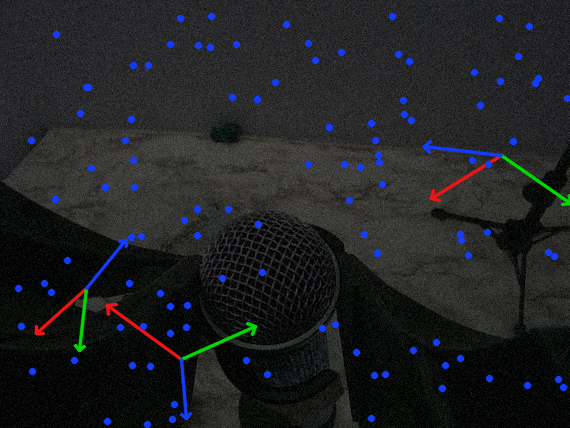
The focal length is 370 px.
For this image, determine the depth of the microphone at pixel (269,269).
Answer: approx. 118 mm
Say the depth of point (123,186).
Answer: approx. 699 mm
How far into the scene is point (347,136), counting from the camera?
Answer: approx. 653 mm
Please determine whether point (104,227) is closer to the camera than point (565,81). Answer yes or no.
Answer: no
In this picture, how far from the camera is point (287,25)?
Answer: approx. 518 mm
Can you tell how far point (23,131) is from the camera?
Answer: approx. 858 mm
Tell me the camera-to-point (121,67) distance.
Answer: approx. 671 mm
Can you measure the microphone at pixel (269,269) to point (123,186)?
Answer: approx. 659 mm
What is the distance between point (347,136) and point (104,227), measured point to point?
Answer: approx. 460 mm
